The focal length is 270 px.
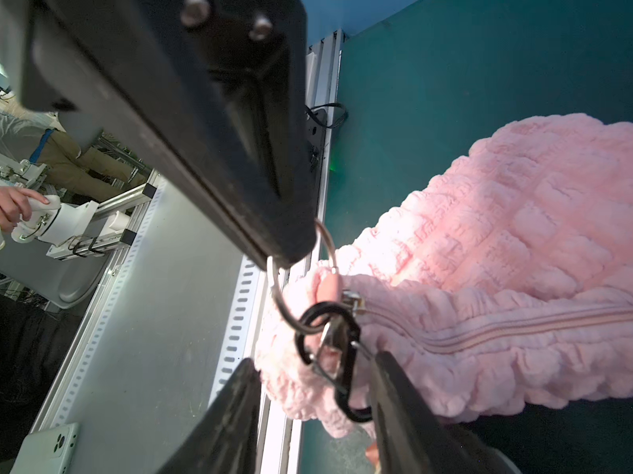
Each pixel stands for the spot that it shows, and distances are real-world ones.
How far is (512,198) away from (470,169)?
3.7 cm

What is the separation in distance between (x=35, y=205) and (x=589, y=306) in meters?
1.01

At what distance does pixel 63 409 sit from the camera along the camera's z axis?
0.47 metres

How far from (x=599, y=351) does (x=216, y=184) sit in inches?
6.67

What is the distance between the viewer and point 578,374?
0.13m

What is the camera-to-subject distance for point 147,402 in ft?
1.22

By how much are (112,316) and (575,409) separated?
67.2 centimetres

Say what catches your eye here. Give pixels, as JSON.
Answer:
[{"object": "silver ring", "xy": [277, 295]}, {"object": "black clip", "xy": [355, 415]}]

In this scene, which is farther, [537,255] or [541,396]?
[537,255]

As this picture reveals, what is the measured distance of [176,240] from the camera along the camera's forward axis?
525mm

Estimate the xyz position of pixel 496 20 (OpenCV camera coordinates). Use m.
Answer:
(0.227, -0.256, 0.335)

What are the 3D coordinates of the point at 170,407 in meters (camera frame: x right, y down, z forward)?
(-0.190, 0.206, 0.346)

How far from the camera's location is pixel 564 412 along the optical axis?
0.18m

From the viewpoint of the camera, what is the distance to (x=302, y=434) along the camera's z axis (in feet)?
0.82

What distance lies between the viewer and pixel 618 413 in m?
0.17

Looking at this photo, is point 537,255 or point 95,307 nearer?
point 537,255

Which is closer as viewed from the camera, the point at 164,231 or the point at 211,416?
the point at 211,416

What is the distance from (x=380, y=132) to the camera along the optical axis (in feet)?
1.18
